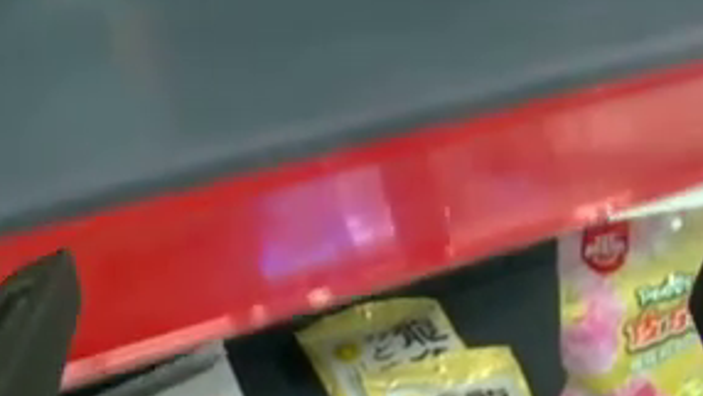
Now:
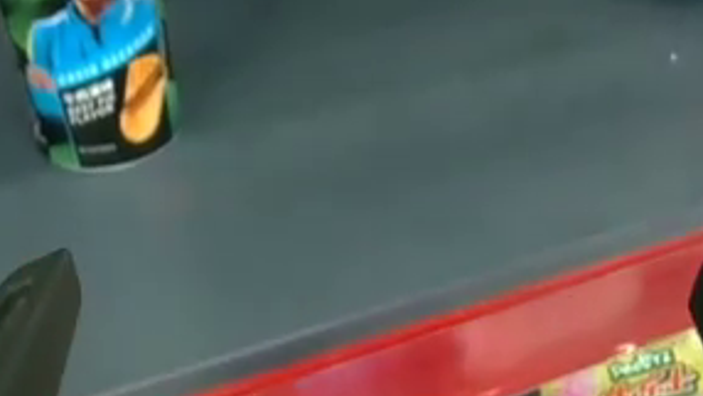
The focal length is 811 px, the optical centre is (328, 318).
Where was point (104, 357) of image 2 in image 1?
[42, 159]
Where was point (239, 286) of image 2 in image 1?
[215, 89]
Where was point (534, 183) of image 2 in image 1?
out of view
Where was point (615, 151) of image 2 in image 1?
out of view
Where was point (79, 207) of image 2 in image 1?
[26, 22]
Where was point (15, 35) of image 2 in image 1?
out of view
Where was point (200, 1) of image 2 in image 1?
out of view
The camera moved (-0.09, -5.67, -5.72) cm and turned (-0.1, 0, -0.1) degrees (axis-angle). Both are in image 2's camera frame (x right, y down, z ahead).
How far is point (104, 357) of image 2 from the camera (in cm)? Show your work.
In image 1: (42, 159)
Lens distortion: small
With the camera's turn undone = (42, 159) rotated by (0.1, 0, 0.1) degrees = (42, 157)
Disparity in y = 157 - 357 = -200 px
Pixels from centre = 157 - 318 = -161 px
Depth = (focal length * move down - pixels from centre * move ahead) / disparity = (811 * (-5.67) - (-161) * (-5.72)) / (-200) = (-4598.37 - 920.92) / (-200) = -5519.29 / (-200) = 27.6 cm
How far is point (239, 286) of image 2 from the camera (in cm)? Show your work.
In image 1: (215, 89)
Lens distortion: small
With the camera's turn undone = (215, 89) rotated by (0.1, 0, 0.1) degrees = (215, 87)
Disparity in y = 87 - 286 = -199 px
Pixels from centre = 87 - 318 = -231 px
Depth = (focal length * move down - pixels from centre * move ahead) / disparity = (811 * (-5.67) - (-231) * (-5.72)) / (-199) = (-4598.37 - 1321.32) / (-199) = -5919.69 / (-199) = 29.7 cm
